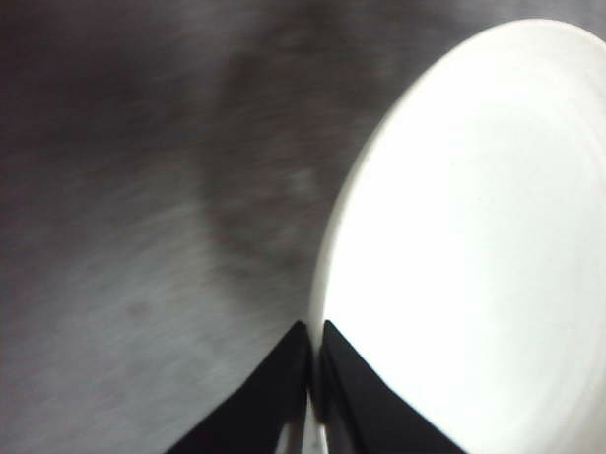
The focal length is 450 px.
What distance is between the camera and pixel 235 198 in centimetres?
19.0

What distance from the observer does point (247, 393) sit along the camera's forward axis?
0.09 meters

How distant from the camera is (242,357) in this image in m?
0.20

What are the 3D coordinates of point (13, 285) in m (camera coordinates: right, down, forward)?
(-0.094, 0.019, 0.149)

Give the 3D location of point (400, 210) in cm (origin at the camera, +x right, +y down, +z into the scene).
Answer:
(2.9, -0.5, 13.1)

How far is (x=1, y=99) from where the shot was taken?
141mm

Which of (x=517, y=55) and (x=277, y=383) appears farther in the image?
(x=517, y=55)

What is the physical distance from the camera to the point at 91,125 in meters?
0.15

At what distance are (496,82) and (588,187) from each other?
0.09m

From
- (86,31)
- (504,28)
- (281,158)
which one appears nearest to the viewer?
(504,28)

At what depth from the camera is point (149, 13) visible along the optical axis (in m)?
0.16

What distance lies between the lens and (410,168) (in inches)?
5.13

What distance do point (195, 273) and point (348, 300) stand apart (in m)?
0.08

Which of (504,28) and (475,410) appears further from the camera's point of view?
(475,410)

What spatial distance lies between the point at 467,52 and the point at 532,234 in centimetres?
8.2

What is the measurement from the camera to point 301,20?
198 mm

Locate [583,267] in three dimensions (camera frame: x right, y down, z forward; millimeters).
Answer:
(127, 18, 200)

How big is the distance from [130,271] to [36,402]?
2.09 inches

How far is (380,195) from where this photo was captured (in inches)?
4.94

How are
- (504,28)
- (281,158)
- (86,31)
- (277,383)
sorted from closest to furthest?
(277,383) → (504,28) → (86,31) → (281,158)

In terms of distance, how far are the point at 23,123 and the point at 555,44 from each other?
0.561 ft

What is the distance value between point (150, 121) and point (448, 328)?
0.13m

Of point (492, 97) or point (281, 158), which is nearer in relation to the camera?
point (492, 97)
